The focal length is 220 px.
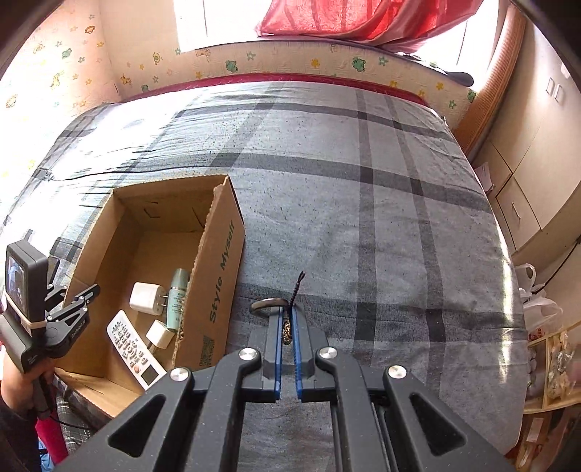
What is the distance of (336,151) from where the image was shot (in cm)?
46.6

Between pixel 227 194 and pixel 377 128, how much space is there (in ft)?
1.694

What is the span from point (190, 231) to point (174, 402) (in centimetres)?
33.6

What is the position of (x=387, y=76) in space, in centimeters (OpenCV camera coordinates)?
(53.8, -93.9, 82.6)

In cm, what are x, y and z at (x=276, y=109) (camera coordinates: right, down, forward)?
(-3.0, -43.4, 58.3)

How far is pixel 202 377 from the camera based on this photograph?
7.0cm

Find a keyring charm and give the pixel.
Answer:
(287, 332)

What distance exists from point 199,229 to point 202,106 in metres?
0.576

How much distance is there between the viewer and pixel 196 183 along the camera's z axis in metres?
0.264

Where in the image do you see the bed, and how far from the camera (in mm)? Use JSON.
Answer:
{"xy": [363, 218], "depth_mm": 364}

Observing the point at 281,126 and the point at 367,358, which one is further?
the point at 281,126

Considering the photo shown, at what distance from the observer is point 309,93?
2.082 ft

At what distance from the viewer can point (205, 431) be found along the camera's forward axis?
0.043 meters

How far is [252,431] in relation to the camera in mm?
200

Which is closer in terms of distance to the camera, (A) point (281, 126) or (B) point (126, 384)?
(B) point (126, 384)

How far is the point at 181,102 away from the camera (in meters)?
0.671

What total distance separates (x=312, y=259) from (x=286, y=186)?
0.163 m

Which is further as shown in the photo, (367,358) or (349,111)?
(349,111)

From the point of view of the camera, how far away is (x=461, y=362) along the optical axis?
0.721ft
